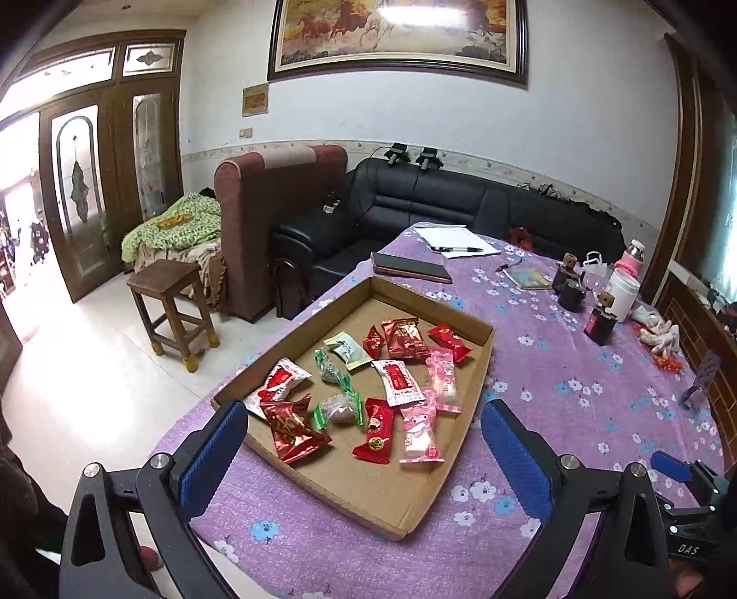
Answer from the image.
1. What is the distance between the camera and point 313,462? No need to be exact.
229mm
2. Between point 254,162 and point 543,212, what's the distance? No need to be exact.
1547mm
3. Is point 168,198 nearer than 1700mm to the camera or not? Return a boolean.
false
